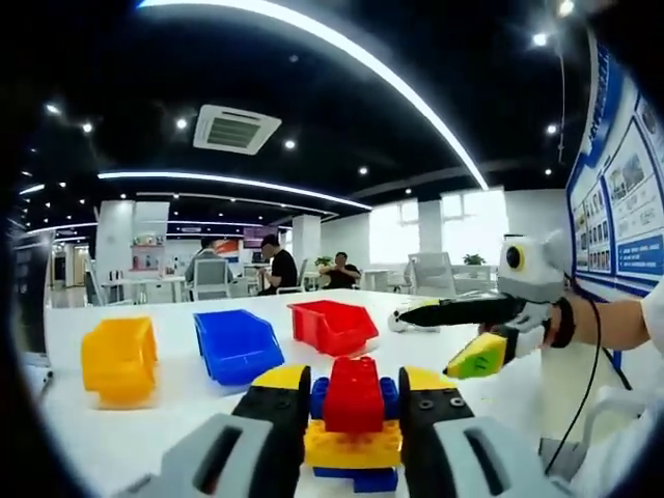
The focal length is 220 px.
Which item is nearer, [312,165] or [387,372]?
[387,372]

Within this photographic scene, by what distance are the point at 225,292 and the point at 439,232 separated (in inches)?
177.23

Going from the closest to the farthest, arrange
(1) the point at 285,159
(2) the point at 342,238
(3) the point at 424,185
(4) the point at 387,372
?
1. (4) the point at 387,372
2. (1) the point at 285,159
3. (3) the point at 424,185
4. (2) the point at 342,238

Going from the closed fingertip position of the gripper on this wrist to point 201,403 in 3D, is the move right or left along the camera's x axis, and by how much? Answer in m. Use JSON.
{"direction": "left", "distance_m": 0.178}

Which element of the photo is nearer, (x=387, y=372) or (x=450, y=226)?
(x=387, y=372)

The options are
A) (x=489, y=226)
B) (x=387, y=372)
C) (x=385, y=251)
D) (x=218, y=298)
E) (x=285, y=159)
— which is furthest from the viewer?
(x=385, y=251)

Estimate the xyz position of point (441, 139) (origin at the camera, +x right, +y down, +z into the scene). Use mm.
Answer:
(1445, -1971, 2707)

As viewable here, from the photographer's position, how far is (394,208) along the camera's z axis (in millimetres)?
5579

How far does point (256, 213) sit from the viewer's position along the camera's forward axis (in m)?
5.897

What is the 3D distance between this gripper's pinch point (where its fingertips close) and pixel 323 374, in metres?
0.222

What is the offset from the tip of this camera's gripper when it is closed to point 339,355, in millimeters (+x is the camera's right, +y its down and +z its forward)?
(-11, 110, 259)

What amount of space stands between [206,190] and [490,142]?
18.185 ft

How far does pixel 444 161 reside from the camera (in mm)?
3389

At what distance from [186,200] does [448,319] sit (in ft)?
19.607

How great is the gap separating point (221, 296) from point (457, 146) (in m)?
3.664

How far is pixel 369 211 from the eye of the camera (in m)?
5.996

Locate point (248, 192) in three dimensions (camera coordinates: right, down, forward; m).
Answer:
(-2.291, -1.766, 4.519)

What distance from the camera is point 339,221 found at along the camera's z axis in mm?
6499

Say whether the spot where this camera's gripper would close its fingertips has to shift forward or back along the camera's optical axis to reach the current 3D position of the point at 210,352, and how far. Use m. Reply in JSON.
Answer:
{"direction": "forward", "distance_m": 0.109}

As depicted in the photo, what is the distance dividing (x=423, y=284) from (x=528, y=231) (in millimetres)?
3547

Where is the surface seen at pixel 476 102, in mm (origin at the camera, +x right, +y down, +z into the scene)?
(1527, -1957, 1670)

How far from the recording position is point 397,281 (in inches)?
183.04

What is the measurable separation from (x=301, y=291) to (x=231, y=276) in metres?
0.952

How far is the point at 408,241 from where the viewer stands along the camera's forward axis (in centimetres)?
531.5

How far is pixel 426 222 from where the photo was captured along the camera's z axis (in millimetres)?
4992

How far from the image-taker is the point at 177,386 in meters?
0.207

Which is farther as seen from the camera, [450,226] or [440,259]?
[450,226]
